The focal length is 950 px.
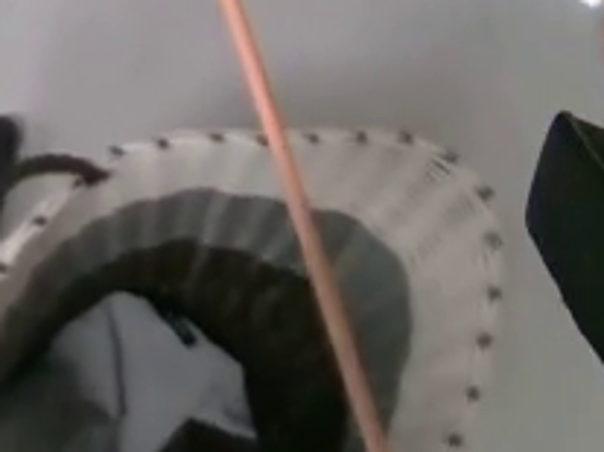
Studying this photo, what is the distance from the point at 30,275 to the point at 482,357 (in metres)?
0.339

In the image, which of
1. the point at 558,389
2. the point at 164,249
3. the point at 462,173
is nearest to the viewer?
the point at 462,173

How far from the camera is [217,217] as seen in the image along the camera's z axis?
83.9 centimetres

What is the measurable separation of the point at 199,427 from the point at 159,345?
95 millimetres

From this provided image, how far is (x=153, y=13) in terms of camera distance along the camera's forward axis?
111.3 cm

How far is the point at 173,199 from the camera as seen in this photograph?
78.4 centimetres

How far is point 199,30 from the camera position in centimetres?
112.0

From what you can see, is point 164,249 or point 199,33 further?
point 199,33

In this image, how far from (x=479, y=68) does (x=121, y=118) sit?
1.422 feet

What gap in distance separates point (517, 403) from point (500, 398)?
1.9 cm

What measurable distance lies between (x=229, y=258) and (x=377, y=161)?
28.1 cm

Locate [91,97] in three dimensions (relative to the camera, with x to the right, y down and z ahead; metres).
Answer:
(-0.248, -0.151, 1.086)

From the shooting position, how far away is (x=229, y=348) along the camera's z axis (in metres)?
1.016

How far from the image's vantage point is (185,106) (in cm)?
110.4

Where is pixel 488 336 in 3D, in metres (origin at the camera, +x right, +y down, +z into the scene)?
(0.115, 0.070, 0.644)

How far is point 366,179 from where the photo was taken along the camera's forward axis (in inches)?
28.69

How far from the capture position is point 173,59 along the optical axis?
1.110 m

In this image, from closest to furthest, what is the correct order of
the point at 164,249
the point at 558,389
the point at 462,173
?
the point at 462,173
the point at 164,249
the point at 558,389

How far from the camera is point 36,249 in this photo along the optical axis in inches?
25.82

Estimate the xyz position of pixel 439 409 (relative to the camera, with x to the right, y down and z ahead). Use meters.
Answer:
(0.087, 0.122, 0.665)

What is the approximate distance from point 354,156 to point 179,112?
1.505ft

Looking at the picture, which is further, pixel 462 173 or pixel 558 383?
pixel 558 383

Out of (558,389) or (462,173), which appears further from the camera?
(558,389)
